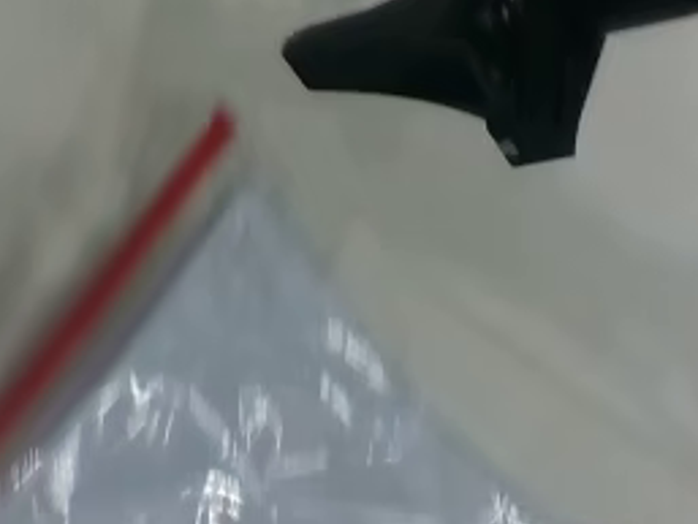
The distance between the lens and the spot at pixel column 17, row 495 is 47.0 cm.
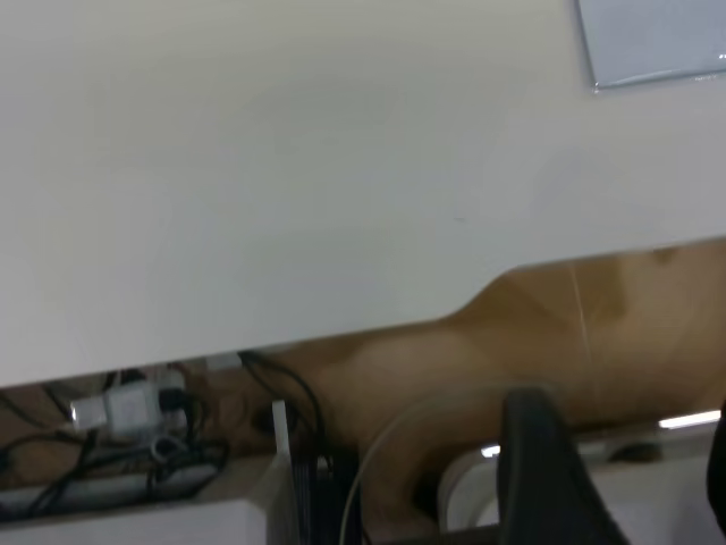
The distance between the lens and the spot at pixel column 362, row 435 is 142.0 cm.
